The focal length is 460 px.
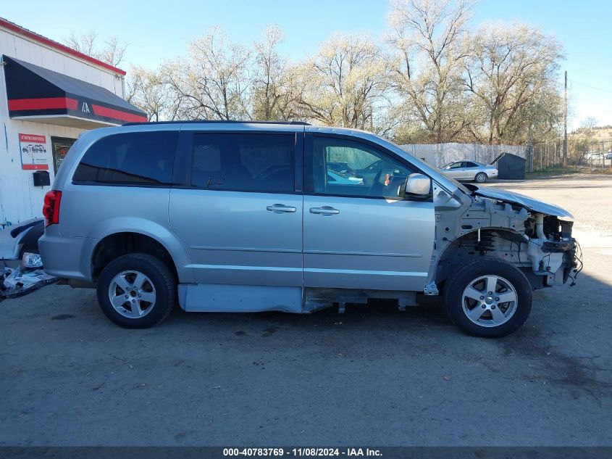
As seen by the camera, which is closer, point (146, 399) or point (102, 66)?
point (146, 399)

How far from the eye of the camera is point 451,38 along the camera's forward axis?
37438 millimetres

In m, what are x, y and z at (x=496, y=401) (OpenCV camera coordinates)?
(1.39, 1.25, 3.34)

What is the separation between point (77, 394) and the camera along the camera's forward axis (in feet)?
11.4

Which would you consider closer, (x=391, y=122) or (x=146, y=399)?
(x=146, y=399)

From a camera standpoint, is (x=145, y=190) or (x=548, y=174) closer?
(x=145, y=190)

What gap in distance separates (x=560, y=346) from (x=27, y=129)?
34.1 feet

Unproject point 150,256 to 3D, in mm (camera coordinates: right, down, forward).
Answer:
(-1604, 276, 4711)

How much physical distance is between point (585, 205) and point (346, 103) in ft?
70.2

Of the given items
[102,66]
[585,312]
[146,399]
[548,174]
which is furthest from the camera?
[548,174]

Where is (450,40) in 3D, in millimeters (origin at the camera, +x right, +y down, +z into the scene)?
(11820, -15502, 37500)

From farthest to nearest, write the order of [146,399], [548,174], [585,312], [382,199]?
[548,174] > [585,312] > [382,199] > [146,399]

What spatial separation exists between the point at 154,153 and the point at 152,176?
0.25m

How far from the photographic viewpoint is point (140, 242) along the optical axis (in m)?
4.93

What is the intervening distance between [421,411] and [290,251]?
189 cm

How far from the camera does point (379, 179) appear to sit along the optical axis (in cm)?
444

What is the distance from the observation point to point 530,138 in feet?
126

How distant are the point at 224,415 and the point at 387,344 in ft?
5.89

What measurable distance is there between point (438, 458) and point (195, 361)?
2.19 meters

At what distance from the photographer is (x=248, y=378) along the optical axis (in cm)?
369

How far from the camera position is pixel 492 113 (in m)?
37.8

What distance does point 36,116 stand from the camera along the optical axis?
29.8 feet

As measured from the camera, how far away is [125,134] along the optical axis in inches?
188
